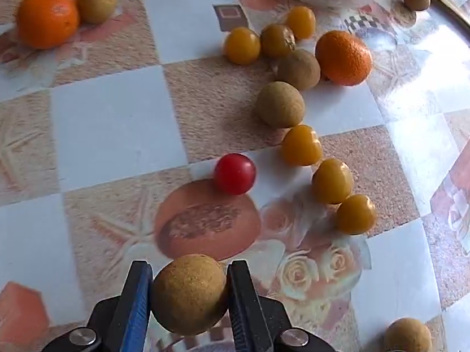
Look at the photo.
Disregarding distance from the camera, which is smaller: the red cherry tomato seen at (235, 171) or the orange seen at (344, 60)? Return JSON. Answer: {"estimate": "red cherry tomato"}
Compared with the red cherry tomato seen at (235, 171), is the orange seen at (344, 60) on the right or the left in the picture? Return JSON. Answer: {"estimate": "right"}
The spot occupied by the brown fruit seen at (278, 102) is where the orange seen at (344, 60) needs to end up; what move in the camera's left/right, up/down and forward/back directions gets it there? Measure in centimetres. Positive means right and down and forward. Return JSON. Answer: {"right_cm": -4.4, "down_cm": 3.0, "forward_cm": -0.8}
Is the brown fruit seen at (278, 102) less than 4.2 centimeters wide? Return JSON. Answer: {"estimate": true}
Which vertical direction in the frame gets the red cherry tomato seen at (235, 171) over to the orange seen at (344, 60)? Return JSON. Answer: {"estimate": "up"}
